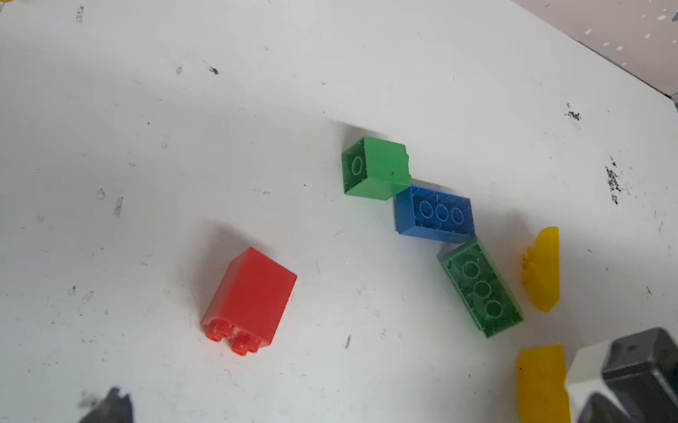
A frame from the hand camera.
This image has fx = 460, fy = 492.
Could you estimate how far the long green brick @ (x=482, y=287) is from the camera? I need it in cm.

35.4

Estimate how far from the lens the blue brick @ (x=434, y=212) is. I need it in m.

0.352

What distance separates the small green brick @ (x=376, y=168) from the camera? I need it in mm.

319

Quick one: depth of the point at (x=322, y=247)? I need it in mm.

314

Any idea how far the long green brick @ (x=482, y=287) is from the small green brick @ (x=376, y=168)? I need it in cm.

12.2

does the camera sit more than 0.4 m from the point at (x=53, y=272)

no

